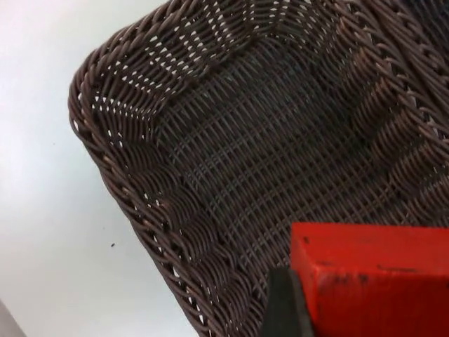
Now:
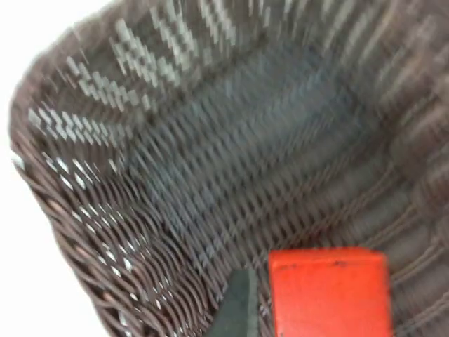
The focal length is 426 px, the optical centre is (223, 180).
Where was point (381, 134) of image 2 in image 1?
[345, 107]
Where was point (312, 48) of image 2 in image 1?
[292, 45]
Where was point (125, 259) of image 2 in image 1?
[156, 201]
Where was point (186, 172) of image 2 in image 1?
[198, 141]
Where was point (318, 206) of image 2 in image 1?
[300, 163]
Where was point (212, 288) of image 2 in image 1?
[221, 228]
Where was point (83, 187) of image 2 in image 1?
[125, 150]
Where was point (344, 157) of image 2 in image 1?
[318, 126]
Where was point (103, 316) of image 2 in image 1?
[143, 239]
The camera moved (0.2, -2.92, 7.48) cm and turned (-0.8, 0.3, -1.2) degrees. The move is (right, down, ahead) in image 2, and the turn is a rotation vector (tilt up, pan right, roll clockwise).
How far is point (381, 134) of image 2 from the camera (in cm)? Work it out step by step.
Match in image 1: (345, 107)
Lens distortion: small
Without the rotation = (345, 107) rotated by (0.8, -0.3, 1.2) degrees = (344, 104)
Disparity in x = 344 - 381 = -37 px
Pixels from centre = 344 - 223 = 121 px
Depth = (focal length * move right - pixels from centre * move ahead) / disparity = (426 * 0.2 - 121 * 7.48) / (-37) = (85.2 - 905.08) / (-37) = -819.88 / (-37) = 22.2 cm
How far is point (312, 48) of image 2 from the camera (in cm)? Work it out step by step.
Match in image 1: (292, 45)
Lens distortion: small
Without the rotation = (292, 45) rotated by (0.8, -0.3, 1.2) degrees = (293, 40)
Disparity in x = 293 - 312 = -19 px
Pixels from centre = 293 - 223 = 70 px
Depth = (focal length * move right - pixels from centre * move ahead) / disparity = (426 * 0.2 - 70 * 7.48) / (-19) = (85.2 - 523.6) / (-19) = -438.4 / (-19) = 23.1 cm
